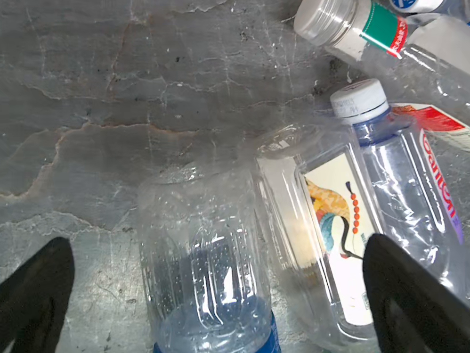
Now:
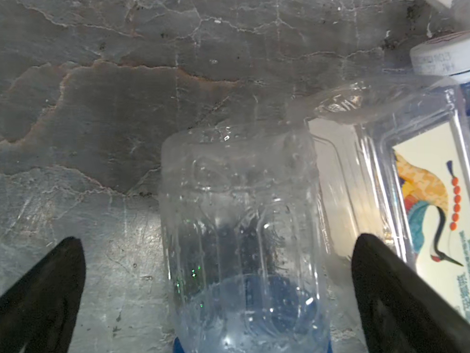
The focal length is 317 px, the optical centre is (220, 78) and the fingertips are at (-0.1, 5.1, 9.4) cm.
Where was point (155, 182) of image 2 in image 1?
[134, 218]
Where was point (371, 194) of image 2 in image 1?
[293, 211]
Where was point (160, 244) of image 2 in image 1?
[140, 270]
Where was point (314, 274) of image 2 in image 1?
[252, 274]
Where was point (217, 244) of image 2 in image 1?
[180, 260]
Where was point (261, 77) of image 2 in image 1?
[217, 126]
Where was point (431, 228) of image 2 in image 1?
[338, 233]
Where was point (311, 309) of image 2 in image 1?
[252, 302]
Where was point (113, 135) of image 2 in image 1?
[100, 182]
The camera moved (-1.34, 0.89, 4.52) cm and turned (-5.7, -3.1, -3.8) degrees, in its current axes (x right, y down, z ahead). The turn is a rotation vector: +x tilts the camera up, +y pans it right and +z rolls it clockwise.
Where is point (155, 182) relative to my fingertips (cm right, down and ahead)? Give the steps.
In image 1: (134, 218)
Lens distortion: small
Corrected for the turn = (134, 218) rotated by (5.7, 3.1, 3.8) degrees = (147, 175)
Disparity in x = 147 - 155 = -8 px, too small to triangulate
Depth by eye ~ 15.1 cm
Right of the camera ~ -3.1 cm
Down from the camera ~ 4.6 cm
Offset = (right, down, depth) - fingertips = (-3.1, 4.6, 15.1) - (-0.1, 5.1, 9.4) = (-3.0, -0.5, 5.7) cm
Would the fingertips close on that exact spot? no
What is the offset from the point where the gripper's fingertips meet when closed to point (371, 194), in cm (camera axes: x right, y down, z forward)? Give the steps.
In image 1: (293, 211)
Lens distortion: small
Corrected for the turn = (293, 211) rotated by (5.7, 3.1, 3.8) degrees = (300, 182)
Disparity in x = 300 - 371 = -71 px
Pixels from centre = 300 - 220 = 80 px
Depth = (focal length * move right - pixels from centre * move ahead) / disparity = (317 * (-1.34) - 80 * 4.52) / (-71) = (-424.78 - 361.6) / (-71) = -786.38 / (-71) = 11.1 cm
Right of the camera ~ 5.3 cm
Down from the camera ~ 3.8 cm
Offset = (right, down, depth) - fingertips = (5.3, 3.8, 11.1) - (-0.1, 5.1, 9.4) = (5.4, -1.3, 1.7) cm
Would the fingertips close on that exact spot? no
